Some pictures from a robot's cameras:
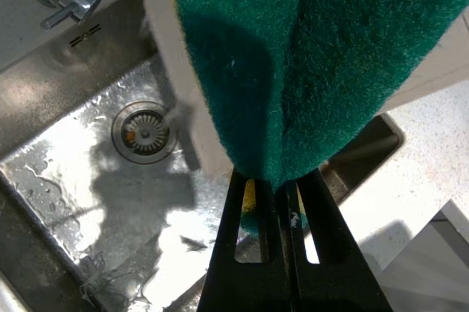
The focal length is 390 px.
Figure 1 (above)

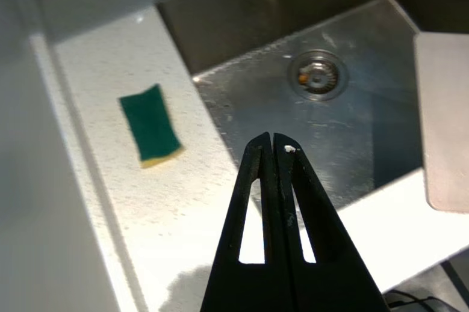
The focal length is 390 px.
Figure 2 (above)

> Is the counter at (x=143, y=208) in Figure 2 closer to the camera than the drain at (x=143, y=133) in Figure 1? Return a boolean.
true
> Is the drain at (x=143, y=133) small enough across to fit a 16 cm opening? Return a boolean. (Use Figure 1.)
true
